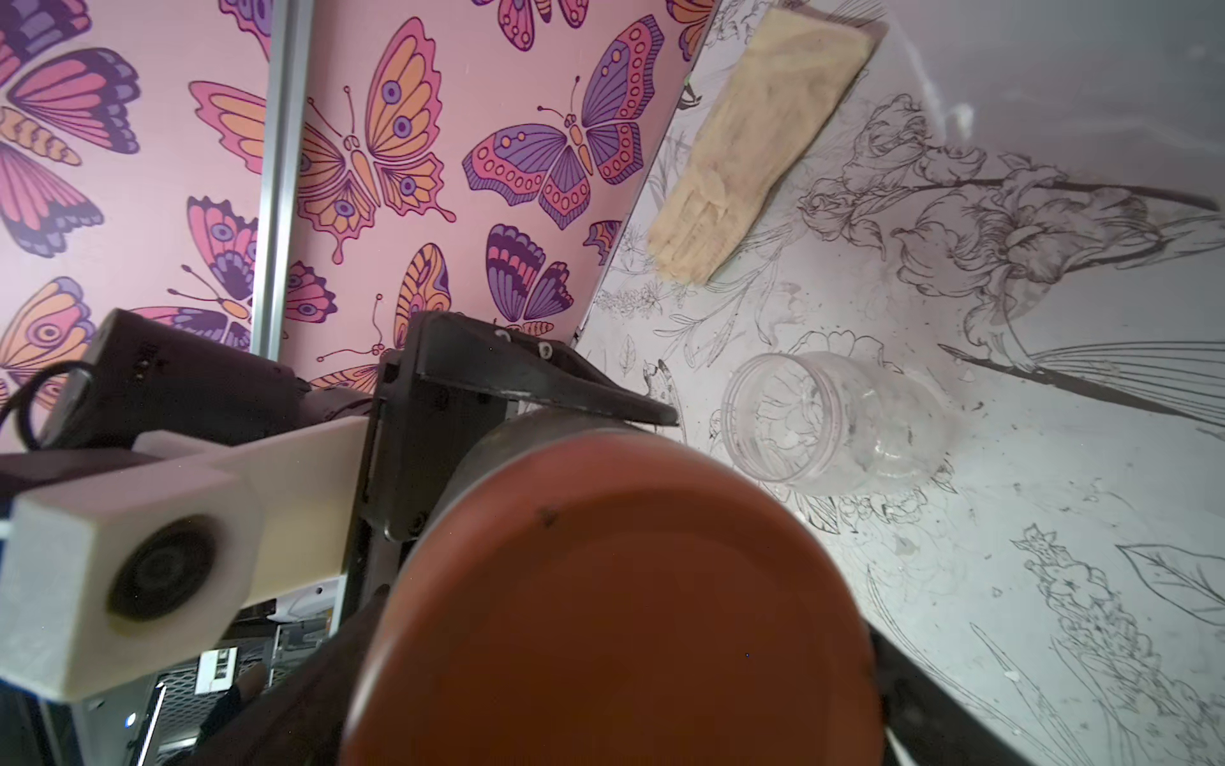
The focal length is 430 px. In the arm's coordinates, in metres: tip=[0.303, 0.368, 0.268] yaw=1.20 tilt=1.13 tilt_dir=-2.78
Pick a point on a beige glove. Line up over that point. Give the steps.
Beige glove: at (801, 59)
Where the gripper would land: (990, 555)
Error right in the image ≈ -0.053 m
Error up in the image ≈ 0.368 m
Image right, in the arm's axes = (cos(yaw), sin(yaw)) = (cos(1.20), sin(1.20)) = (0.362, 0.932)
Image up, in the arm's axes = (-sin(yaw), cos(yaw)) = (-0.932, 0.362)
Move = error right × image right + error up × image up = -0.053 × (0.362, 0.932) + 0.368 × (-0.932, 0.362) = (-0.362, 0.084) m
Goal = tip + move = (0.303, 0.368) + (-0.362, 0.084) = (-0.059, 0.452) m
Length of the move = √((-0.362)² + 0.084²) = 0.372 m
Lined up to begin with (within 0.02 m)? 0.372 ≥ 0.02, so no
